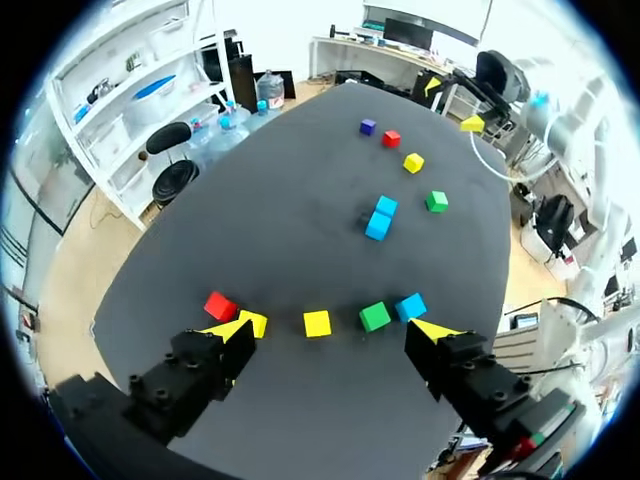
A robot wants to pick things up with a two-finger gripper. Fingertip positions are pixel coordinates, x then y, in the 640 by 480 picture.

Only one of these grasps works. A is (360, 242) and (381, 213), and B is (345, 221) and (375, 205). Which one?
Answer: A

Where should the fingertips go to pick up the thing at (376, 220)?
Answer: [[362, 223], [389, 236]]

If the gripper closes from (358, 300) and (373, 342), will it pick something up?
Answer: Yes

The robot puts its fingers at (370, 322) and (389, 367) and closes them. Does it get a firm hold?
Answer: No

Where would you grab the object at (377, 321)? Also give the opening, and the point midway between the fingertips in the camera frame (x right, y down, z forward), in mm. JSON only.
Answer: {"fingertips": [[355, 326], [388, 310]], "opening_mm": 53, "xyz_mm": [59, 102, 274]}

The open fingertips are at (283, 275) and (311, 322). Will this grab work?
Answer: No

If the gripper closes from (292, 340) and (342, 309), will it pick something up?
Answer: Yes

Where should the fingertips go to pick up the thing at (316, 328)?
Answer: [[297, 327], [336, 322]]

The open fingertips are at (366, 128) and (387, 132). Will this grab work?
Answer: No

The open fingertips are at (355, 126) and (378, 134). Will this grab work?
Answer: Yes

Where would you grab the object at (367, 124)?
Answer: [[356, 127], [377, 132]]

